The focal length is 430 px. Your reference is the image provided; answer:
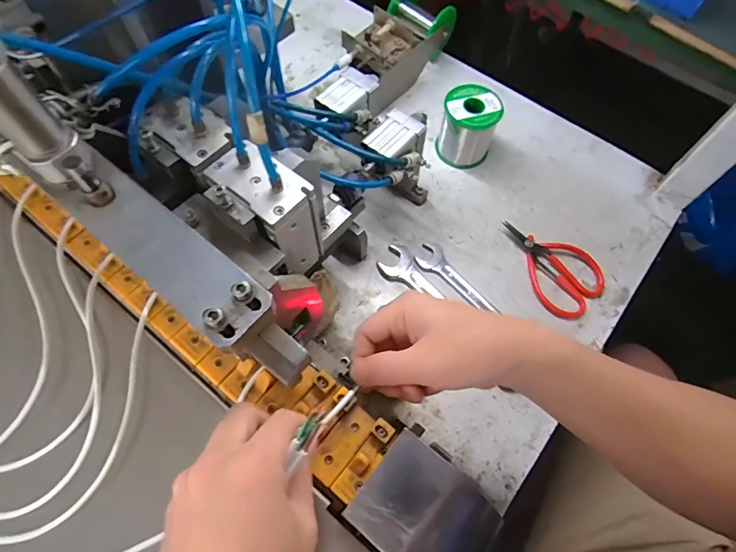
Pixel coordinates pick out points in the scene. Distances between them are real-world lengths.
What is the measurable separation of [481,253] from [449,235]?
4.3cm

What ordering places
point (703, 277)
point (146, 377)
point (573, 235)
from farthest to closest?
point (703, 277) > point (573, 235) > point (146, 377)

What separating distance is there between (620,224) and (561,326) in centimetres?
18.2

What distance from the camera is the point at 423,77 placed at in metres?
0.633

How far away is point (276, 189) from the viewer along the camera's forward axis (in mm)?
299

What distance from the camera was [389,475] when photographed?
1.226 feet

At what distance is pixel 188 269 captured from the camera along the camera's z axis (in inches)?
9.93

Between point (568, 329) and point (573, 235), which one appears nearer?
point (568, 329)

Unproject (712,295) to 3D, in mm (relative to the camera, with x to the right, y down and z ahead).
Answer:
(1013, 58, 1222)

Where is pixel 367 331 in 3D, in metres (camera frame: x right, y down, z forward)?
(0.000, 0.038, 0.297)

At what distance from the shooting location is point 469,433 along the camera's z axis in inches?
16.10

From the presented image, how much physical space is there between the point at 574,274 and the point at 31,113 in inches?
19.28

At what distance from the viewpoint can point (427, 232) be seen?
1.671 feet

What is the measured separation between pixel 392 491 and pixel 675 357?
1.516 metres

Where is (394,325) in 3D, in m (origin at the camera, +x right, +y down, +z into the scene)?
(0.018, 0.034, 0.293)

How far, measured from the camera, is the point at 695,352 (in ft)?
4.575

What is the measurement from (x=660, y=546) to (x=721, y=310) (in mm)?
1136

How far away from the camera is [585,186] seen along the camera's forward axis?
0.559 m

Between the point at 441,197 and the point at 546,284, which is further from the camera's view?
the point at 441,197

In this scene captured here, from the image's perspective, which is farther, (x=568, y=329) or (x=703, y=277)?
(x=703, y=277)

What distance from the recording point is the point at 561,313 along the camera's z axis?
0.462 meters

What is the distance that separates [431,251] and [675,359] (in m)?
1.435

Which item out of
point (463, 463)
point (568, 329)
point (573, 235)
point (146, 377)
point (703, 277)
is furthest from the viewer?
point (703, 277)
